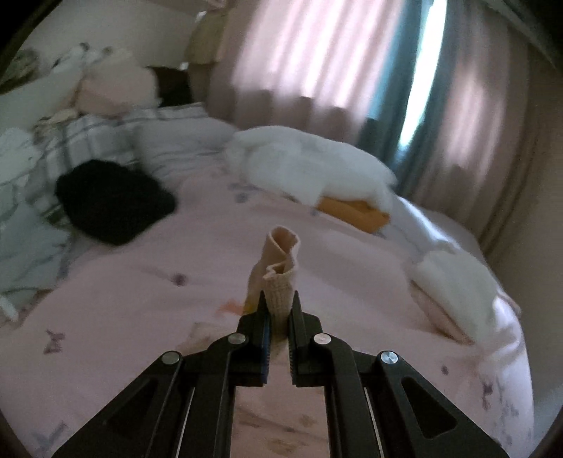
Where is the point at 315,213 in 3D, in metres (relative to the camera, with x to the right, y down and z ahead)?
(0.084, -0.059, 0.494)

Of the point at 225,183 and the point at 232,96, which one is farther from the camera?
the point at 232,96

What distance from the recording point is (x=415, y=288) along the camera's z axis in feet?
1.290

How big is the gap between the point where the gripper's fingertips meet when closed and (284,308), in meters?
0.033

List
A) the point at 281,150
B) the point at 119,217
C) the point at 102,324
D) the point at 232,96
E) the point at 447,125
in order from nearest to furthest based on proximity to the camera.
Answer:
the point at 102,324
the point at 119,217
the point at 281,150
the point at 447,125
the point at 232,96

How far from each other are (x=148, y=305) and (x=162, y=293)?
0.033 m

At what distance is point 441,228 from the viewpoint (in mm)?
705

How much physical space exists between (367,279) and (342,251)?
0.254ft

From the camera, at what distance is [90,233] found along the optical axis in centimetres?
33.3

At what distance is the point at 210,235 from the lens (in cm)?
44.5

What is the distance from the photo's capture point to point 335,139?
1.022 meters

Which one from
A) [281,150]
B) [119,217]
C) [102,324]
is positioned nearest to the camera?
[102,324]

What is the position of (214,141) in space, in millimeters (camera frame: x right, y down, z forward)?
(-233, -354, 708)

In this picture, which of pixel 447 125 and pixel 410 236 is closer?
pixel 410 236

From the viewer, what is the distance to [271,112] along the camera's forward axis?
107.8 centimetres

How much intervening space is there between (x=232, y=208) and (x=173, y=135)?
1.225ft

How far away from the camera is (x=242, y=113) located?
112.1 centimetres

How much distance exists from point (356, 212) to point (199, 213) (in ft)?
1.240

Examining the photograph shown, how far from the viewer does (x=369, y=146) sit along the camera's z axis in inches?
38.02

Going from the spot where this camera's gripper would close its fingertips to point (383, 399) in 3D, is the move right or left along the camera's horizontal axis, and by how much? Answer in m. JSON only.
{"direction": "right", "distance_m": 0.035}

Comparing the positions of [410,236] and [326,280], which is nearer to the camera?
[326,280]

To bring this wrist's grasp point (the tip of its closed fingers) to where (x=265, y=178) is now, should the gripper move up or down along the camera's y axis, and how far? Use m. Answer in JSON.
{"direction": "up", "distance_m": 0.171}

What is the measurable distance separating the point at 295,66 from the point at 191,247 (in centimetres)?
107.5

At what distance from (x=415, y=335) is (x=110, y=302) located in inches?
21.14

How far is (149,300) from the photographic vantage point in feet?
0.957

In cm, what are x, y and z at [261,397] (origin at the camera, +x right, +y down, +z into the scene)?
(-2.0, 18.7, 20.8)

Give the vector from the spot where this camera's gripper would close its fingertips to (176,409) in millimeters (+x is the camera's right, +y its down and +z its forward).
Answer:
(-30, 16, -85)
